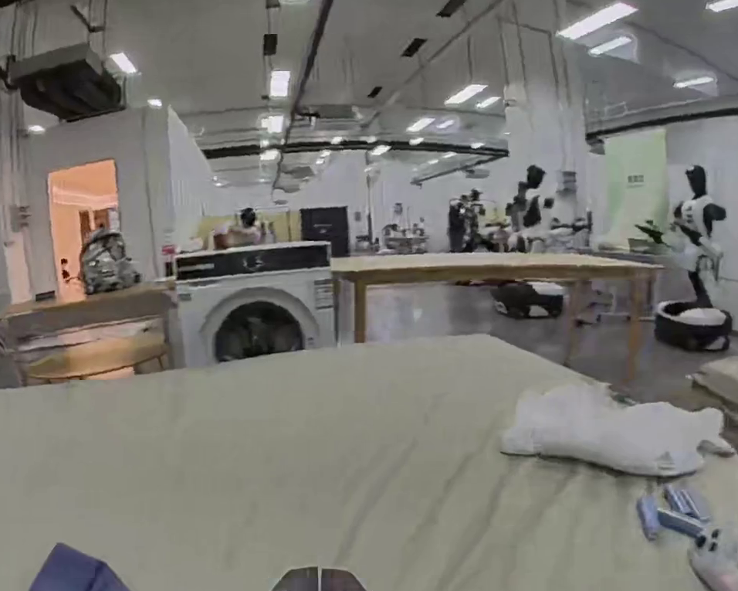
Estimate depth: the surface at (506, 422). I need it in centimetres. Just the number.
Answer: 67.7
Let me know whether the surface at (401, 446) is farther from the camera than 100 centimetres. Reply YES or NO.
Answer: NO
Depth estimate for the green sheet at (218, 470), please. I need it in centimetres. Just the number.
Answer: 55.0
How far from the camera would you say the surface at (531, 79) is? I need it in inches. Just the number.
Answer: 248.9
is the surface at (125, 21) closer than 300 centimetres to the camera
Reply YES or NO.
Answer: NO
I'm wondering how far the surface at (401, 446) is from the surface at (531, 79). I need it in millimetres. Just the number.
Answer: 7269
